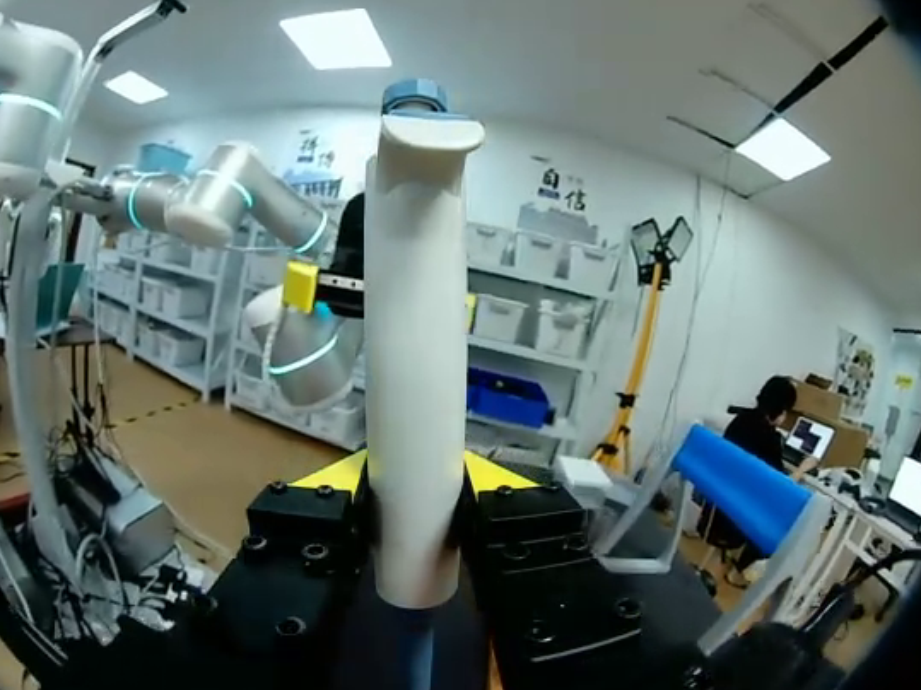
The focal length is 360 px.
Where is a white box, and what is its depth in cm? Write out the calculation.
Location: (499, 316)
Edges: (493, 339), (503, 299)
Span in the image = sqrt((503 - 493)**2 + (339 - 299)**2) = 41 px
Physical span ~ 22.9 cm
Distance from the camera = focal length * physical span / span in the image = 360 * 22.9 / 41 = 201.1 cm
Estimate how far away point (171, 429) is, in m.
1.796
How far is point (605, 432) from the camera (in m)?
2.279
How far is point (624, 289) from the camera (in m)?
2.233
